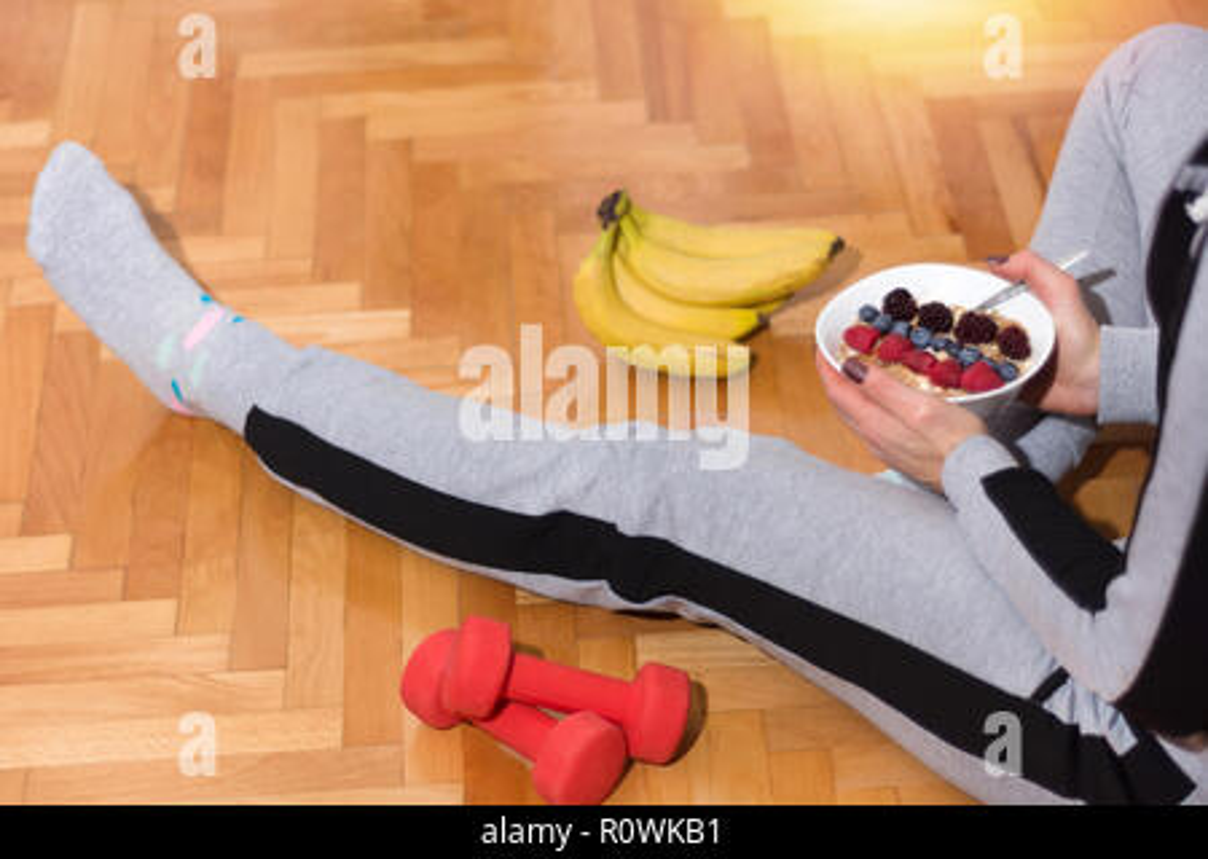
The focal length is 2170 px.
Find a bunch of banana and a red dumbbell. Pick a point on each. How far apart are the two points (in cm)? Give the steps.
Bunch of banana: at (691, 285), depth: about 164.5 cm
Red dumbbell: at (567, 688), depth: about 141.9 cm
Gap in the image plane: about 29.2 cm
Depth gap = 164.5 - 141.9 = 22.6 cm
Distance = sqrt(gap in the image plane^2 + depth gap^2) = sqrt(29.2^2 + 22.6^2) = 36.9 cm
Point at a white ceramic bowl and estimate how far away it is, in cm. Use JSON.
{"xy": [948, 293], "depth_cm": 147.3}
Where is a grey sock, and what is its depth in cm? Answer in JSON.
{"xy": [146, 296], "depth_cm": 155.5}
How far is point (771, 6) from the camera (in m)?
1.927
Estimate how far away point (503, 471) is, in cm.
140.8
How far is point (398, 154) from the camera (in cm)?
180.8
